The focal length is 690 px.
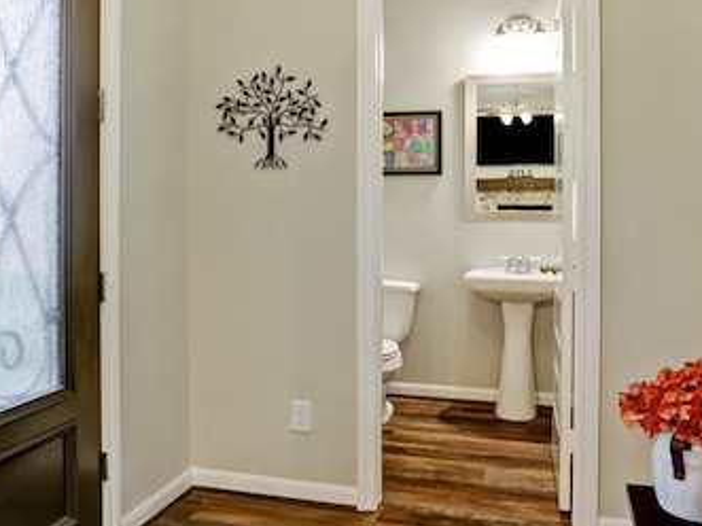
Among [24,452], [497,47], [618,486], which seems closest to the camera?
[24,452]

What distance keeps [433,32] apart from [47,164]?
2641 mm

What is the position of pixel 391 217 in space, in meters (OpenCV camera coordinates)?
(0.24, -0.29, 4.21)

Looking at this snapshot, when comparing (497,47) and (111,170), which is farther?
(497,47)

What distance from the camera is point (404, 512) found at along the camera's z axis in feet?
8.91

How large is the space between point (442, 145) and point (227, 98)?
1.71 m

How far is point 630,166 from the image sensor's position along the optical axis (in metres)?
2.36

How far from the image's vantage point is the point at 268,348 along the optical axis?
2813mm

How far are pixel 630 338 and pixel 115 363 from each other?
1.75m

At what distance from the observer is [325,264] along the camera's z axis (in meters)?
2.69

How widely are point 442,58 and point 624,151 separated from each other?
192cm

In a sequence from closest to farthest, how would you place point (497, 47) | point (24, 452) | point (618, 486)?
point (24, 452) → point (618, 486) → point (497, 47)

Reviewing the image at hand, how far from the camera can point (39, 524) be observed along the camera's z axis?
211cm

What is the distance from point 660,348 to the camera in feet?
7.87

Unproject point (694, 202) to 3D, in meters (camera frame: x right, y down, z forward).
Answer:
(1.15, -0.21, 2.32)

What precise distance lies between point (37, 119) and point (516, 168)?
2.73 meters

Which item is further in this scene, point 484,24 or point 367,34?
point 484,24

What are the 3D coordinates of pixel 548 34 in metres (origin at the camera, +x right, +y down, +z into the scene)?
(1.14, -1.32, 3.89)

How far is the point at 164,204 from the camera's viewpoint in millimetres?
2634

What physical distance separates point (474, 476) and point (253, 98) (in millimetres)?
1821

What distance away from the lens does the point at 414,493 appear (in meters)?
2.88

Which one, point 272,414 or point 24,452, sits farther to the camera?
point 272,414

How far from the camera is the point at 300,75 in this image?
263 cm
